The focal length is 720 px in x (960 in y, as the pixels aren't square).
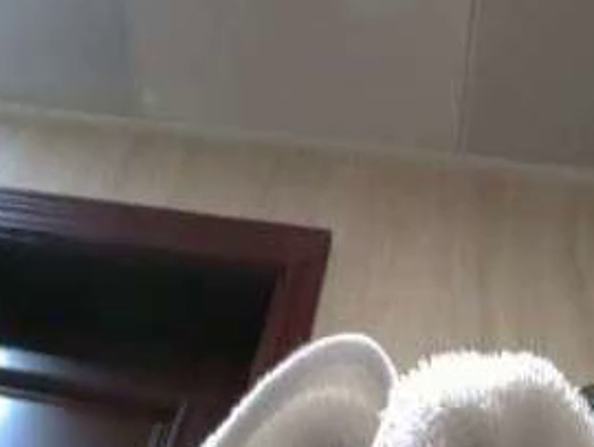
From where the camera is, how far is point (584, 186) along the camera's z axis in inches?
50.92

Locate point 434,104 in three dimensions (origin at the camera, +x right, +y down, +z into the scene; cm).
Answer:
(25.2, -16.4, 130.4)

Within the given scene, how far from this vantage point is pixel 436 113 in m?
1.31

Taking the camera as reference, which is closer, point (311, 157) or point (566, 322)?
point (566, 322)

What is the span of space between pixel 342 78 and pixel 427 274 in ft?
1.11

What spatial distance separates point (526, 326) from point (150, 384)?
605 mm

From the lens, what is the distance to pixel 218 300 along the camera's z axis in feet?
3.91

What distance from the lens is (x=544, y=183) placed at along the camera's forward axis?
4.276ft

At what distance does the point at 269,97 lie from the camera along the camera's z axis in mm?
1375

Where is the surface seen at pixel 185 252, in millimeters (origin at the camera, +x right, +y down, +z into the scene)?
(-180, 34, 1183)

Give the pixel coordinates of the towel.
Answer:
[469, 421]

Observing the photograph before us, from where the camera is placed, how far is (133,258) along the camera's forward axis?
3.959ft

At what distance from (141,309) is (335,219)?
0.35 metres

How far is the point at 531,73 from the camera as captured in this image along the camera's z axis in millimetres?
1238

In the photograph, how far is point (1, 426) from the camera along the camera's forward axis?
3.765 ft

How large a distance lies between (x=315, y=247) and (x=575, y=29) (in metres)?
0.52
